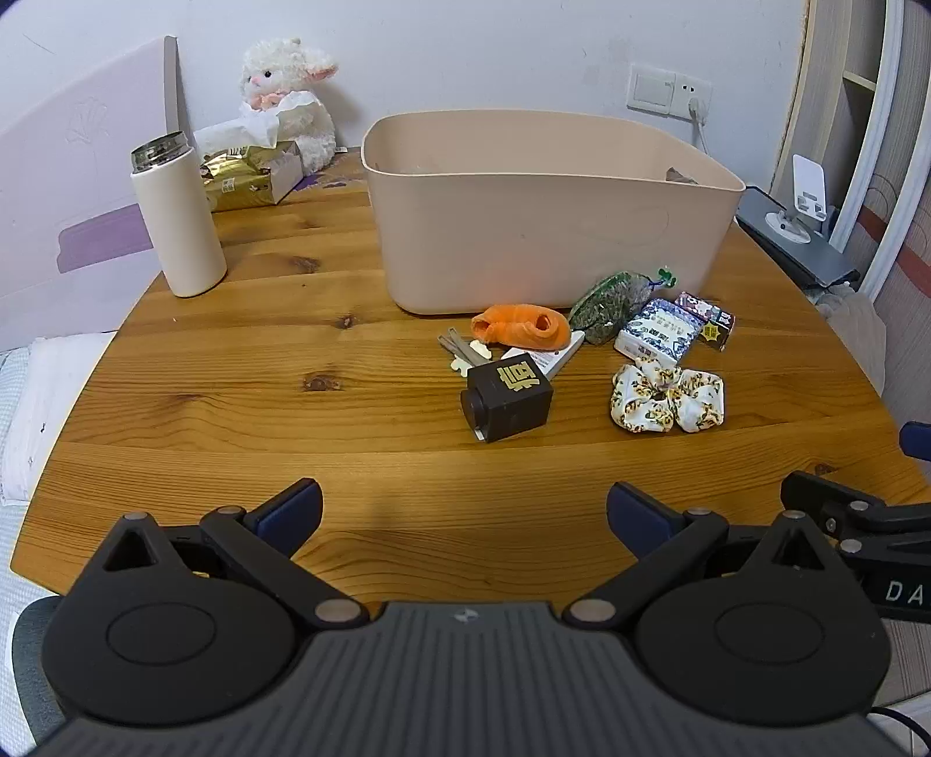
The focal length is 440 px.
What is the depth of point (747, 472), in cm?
23.3
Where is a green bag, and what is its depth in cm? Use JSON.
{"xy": [611, 300], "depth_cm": 28.8}
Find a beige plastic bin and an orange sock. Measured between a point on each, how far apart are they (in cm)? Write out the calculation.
Beige plastic bin: pixel (547, 221), depth ≈ 26.2 cm
Orange sock: pixel (520, 326), depth ≈ 26.8 cm
Gap across the image ≈ 7.1 cm
Depth gap = 26.8 - 26.2 = 0.6 cm
Distance = √(gap across the image² + depth gap²) = √(7.1² + 0.6²) = 7.1 cm
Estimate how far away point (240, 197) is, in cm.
48.4
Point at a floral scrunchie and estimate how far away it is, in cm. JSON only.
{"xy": [667, 399], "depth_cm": 25.4}
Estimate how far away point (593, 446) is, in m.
0.25
